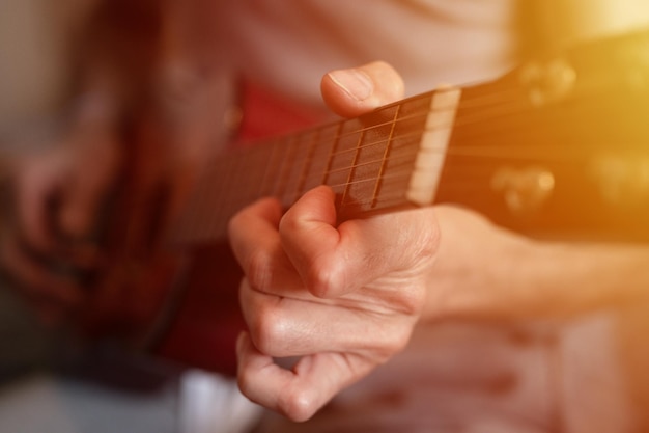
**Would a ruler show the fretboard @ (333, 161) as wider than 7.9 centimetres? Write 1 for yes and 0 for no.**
0

